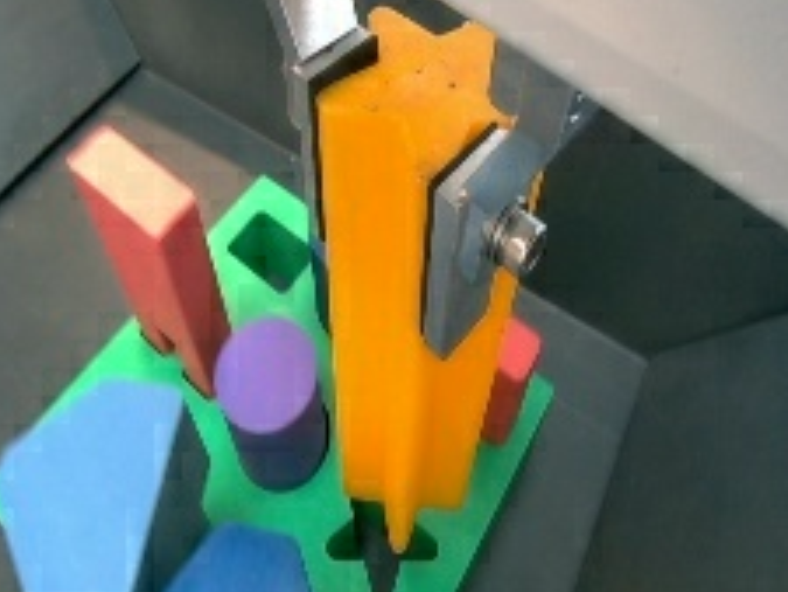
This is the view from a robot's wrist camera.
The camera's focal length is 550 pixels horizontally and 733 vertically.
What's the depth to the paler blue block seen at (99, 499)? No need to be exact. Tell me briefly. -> 181 mm, roughly.
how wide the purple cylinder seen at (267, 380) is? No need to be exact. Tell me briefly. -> I'd put it at 45 mm.
